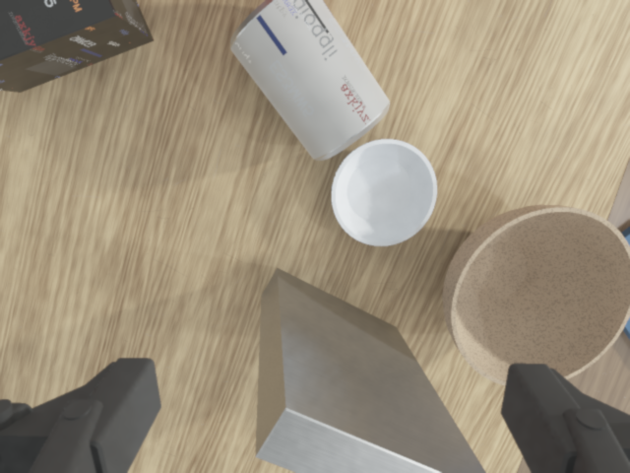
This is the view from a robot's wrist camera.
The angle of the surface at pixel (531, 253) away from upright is 54 degrees.
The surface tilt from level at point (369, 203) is 0 degrees.
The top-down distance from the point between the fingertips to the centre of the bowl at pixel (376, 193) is 3.4 in.
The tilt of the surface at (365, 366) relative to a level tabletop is 90 degrees.
